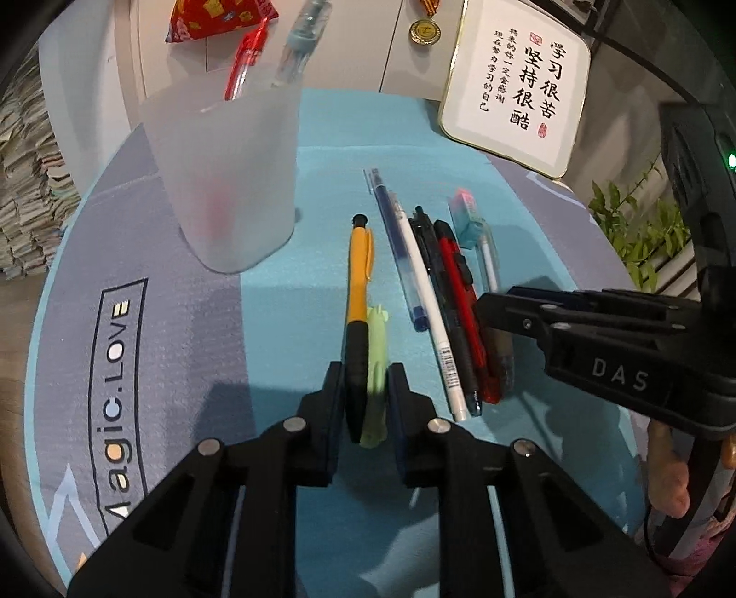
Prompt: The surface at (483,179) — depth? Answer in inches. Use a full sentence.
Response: The estimated depth of the surface at (483,179) from the camera is 9.7 inches.

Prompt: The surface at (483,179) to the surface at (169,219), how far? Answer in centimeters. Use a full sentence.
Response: The direct distance between the surface at (483,179) and the surface at (169,219) works out to 27.8 centimeters.

